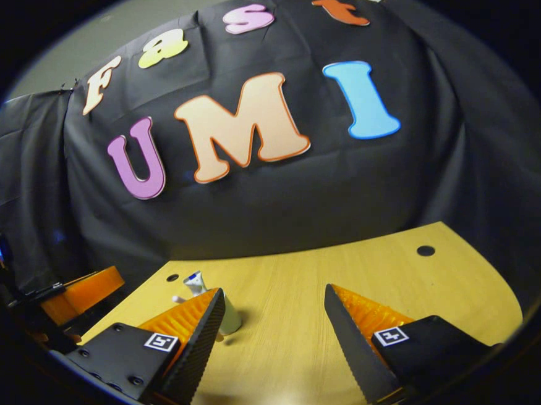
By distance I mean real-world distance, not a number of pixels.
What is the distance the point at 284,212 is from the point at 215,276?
320 mm

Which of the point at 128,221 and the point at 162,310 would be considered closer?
the point at 162,310

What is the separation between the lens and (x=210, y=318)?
9.9 cm

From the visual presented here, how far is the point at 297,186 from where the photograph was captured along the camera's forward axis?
57.0cm

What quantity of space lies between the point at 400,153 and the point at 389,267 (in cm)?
36.9

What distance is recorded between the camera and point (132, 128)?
21.06 inches

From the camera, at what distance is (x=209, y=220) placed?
640mm

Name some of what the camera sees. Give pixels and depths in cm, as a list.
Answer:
- desktop (389, 282): 35.6 cm

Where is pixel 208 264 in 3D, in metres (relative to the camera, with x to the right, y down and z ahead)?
(-0.228, 0.256, 0.666)

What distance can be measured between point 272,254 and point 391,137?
1.864 ft

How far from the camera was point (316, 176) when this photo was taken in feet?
1.81

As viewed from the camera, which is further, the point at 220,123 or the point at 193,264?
the point at 193,264

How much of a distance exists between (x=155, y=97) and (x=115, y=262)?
34.19 inches

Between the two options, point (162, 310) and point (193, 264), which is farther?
point (193, 264)

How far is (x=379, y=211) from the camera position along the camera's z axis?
1.775 ft

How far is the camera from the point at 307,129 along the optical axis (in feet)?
1.72

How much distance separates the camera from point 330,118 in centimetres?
50.5

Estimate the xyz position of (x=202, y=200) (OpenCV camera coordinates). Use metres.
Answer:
(-0.221, -0.006, 0.619)
